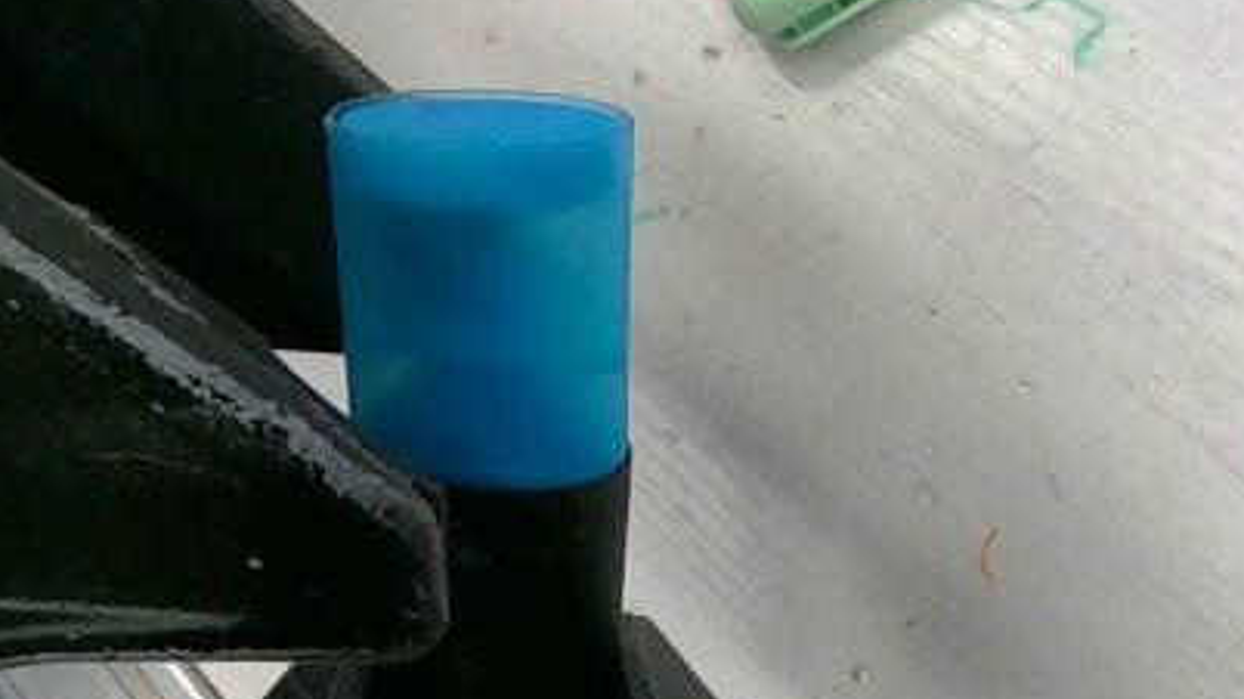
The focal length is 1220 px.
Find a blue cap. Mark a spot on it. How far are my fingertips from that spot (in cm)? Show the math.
Where the fingertips would meet: at (499, 589), depth ≈ 14.9 cm
Blue cap: at (481, 205), depth ≈ 9.7 cm
Forward = object depth - fingertip depth = 9.7 - 14.9 = -5.2 cm
Right of the fingertips ≈ -0.1 cm
Down from the fingertips ≈ -3.7 cm
Total distance = √(forward² + right² + down²) = √((-5.2)² + (-0.1)² + (-3.7)²) = 6.4 cm
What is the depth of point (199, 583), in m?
0.081
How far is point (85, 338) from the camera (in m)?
0.073
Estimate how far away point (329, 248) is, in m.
0.121
